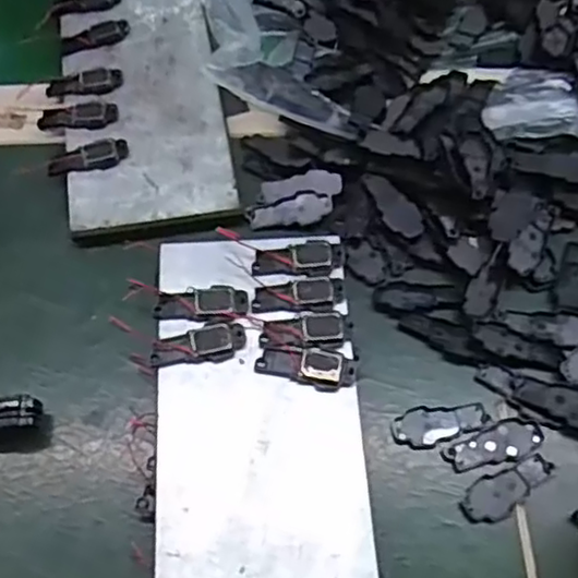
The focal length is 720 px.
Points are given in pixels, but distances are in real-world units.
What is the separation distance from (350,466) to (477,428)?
58 millimetres

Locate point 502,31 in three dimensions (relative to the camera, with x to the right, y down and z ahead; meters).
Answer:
(0.114, -0.138, 0.412)

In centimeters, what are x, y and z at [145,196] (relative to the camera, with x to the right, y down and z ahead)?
(-6.8, -4.3, 34.2)

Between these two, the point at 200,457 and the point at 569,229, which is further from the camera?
the point at 569,229

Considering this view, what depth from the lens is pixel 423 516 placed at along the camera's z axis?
27.9 cm

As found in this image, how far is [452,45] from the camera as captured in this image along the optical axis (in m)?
0.398

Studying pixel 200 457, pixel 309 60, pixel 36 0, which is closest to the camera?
pixel 200 457

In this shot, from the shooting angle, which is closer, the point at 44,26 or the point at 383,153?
the point at 383,153

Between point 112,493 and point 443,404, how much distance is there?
0.140 m

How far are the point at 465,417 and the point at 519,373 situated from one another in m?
0.030

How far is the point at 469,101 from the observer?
0.375 m

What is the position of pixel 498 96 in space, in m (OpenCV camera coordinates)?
(0.105, -0.096, 0.381)

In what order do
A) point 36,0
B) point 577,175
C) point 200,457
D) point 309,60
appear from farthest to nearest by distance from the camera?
point 36,0, point 309,60, point 577,175, point 200,457

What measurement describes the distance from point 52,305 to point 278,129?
144 millimetres

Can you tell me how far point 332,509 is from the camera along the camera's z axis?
264 mm

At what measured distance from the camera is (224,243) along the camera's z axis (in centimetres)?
31.8

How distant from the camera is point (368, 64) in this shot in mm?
383

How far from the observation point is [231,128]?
369 millimetres

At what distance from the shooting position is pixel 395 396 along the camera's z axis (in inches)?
11.94

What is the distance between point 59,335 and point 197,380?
7.2 cm

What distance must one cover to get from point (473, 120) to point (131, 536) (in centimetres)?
25.1

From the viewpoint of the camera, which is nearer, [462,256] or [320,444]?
[320,444]

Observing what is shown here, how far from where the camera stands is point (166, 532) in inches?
10.10
